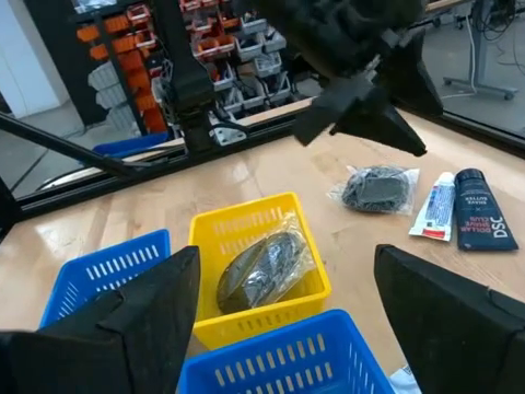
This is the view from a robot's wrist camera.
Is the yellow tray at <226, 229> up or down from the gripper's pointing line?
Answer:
You'd move down.
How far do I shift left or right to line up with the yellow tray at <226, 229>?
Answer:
1.5 in to the left, more or less.
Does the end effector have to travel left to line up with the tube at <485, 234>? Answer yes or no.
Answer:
no
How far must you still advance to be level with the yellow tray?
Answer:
It's 9.9 in.
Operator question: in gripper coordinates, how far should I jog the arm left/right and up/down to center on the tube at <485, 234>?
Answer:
Move the gripper 8.0 in to the right and 3.4 in down.
